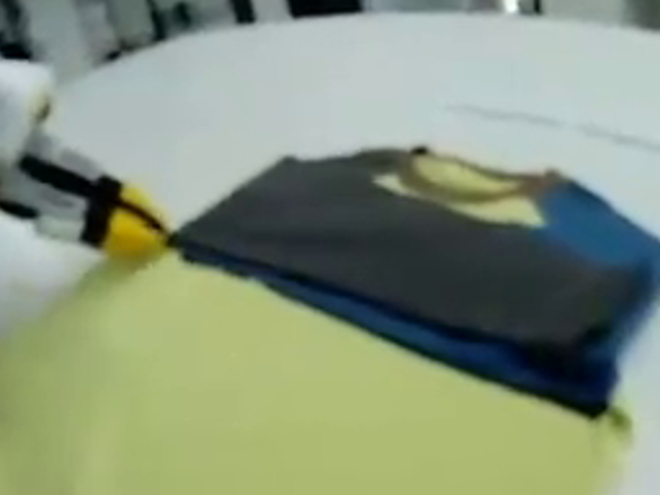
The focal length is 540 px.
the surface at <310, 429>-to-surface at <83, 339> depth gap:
92 mm
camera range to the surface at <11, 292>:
400 mm
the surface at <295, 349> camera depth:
275 mm
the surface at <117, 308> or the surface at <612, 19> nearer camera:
the surface at <117, 308>
